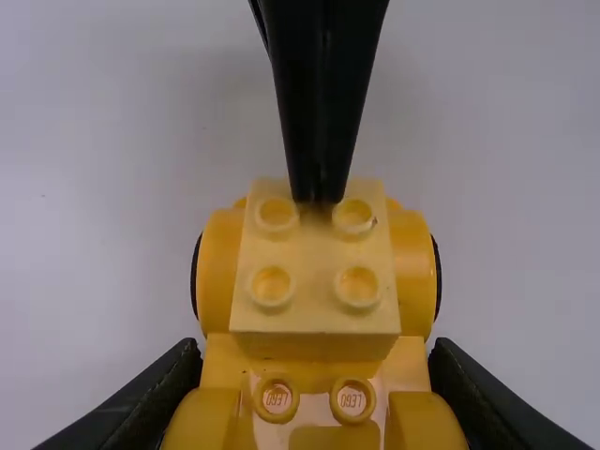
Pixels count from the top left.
What's the z-distance of the pale yellow block at (315, 267) from the camera in mm?

about 75 mm

Compute the up-down displacement of the pale yellow block at (315, 267) from the gripper's pointing axis in the gripper's own frame. I need it in mm.

up 32 mm

How far across, left or right, is the pale yellow block at (315, 267) from the jaws in mm?

right 1 mm

